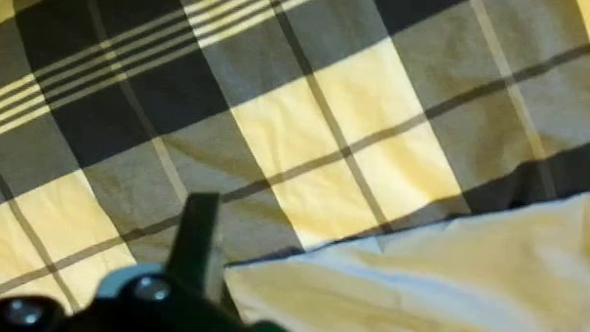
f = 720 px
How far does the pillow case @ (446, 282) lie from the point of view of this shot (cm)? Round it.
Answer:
67 centimetres.
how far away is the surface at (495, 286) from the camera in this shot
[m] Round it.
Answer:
0.67 metres.
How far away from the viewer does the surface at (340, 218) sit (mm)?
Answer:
668 millimetres.
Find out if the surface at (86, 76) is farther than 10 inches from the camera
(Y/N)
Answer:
Y.
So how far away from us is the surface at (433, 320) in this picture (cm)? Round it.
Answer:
68 centimetres.
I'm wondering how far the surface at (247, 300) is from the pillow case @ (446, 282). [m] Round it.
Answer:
0.19 metres.
